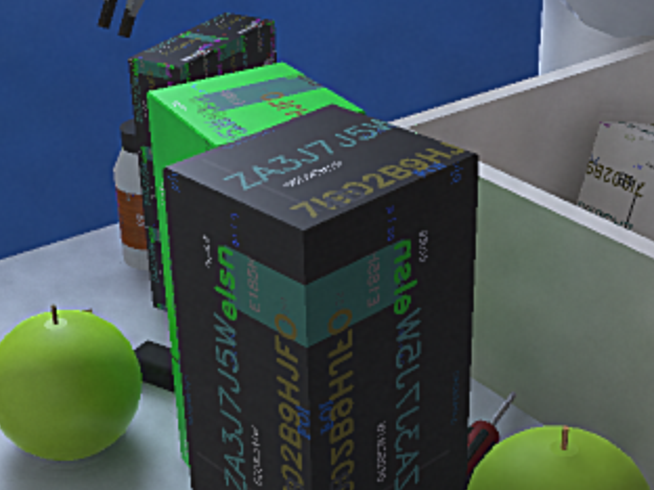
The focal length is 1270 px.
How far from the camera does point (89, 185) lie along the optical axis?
41.79 inches

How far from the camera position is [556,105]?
76.6cm

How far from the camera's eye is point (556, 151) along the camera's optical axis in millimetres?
782

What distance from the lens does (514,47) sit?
1.29 m

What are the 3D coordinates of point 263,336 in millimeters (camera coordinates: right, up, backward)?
(-20, -29, -398)

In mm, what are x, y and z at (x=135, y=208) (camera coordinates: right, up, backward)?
(-121, 23, -794)

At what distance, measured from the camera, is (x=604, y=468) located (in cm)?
51.6

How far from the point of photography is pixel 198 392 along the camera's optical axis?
44.0 cm

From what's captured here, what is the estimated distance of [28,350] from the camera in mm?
603

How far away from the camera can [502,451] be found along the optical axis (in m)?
0.53

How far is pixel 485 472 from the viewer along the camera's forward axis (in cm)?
53.0
